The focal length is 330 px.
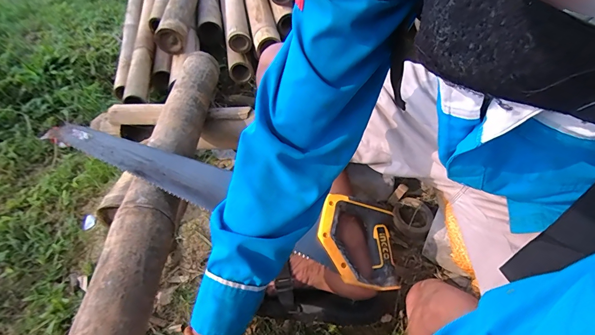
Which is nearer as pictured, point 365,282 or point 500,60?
point 500,60

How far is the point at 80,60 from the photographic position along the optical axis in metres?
1.24

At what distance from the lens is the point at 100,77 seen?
1.21 meters

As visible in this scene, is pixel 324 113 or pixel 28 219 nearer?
pixel 324 113

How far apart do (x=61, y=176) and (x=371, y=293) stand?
2.805 ft

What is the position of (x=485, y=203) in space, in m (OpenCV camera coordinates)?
(0.244, 0.047, 0.428)

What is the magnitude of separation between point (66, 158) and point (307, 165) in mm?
913

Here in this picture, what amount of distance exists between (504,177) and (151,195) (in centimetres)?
46.1

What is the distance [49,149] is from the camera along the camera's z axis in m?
1.00

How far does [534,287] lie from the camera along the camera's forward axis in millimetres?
272

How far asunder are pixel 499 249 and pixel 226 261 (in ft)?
1.08

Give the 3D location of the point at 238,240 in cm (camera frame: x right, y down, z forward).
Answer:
(-6.3, 7.9, 35.4)

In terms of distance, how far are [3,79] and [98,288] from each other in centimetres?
128.1

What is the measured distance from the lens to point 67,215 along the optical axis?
31.29 inches

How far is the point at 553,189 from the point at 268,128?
0.29 metres

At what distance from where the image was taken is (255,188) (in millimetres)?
369

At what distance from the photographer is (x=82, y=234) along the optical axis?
0.74 meters

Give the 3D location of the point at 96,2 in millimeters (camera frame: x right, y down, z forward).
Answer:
(-992, -816, 1635)

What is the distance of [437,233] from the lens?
0.58 m

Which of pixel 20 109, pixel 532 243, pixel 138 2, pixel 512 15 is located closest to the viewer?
pixel 512 15

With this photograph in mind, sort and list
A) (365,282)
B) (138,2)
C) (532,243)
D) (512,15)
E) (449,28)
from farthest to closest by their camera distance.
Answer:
(138,2) > (365,282) > (532,243) > (449,28) > (512,15)

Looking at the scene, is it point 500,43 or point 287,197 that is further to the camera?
point 287,197

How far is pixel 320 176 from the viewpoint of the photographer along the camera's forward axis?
375mm
